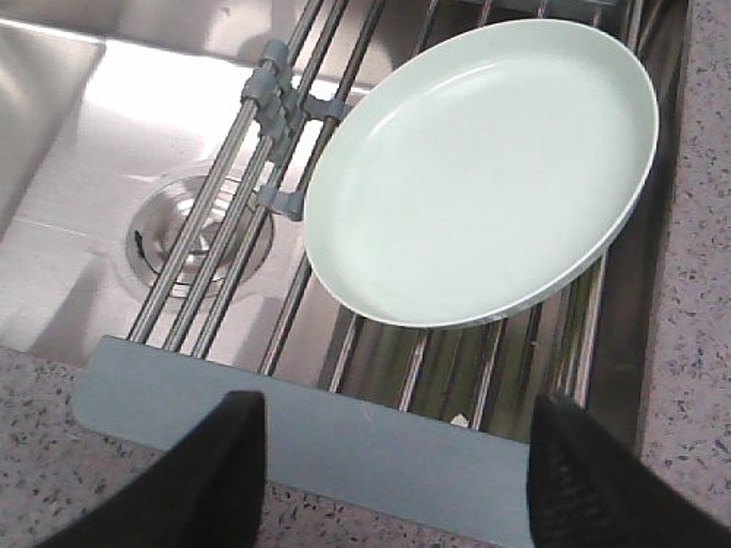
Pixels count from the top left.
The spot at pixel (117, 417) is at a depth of 26.3 cm.
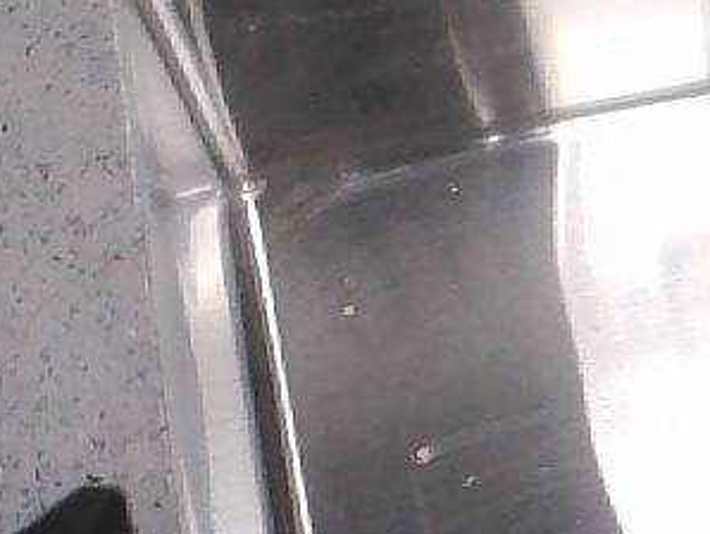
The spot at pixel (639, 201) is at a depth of 53.6 cm.
